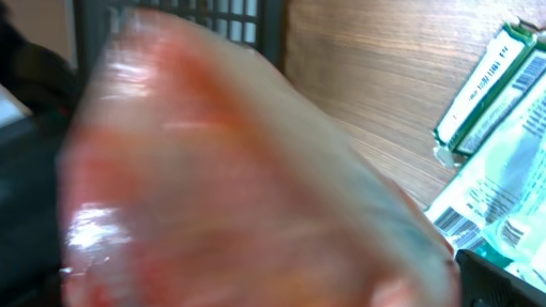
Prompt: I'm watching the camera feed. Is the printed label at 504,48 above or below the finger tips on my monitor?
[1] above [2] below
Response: [1] above

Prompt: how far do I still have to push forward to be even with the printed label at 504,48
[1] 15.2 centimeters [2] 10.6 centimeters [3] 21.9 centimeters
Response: [1] 15.2 centimeters

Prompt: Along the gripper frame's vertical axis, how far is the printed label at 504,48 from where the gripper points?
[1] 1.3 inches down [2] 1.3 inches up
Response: [2] 1.3 inches up

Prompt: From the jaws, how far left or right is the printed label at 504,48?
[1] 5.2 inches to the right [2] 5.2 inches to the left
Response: [1] 5.2 inches to the right

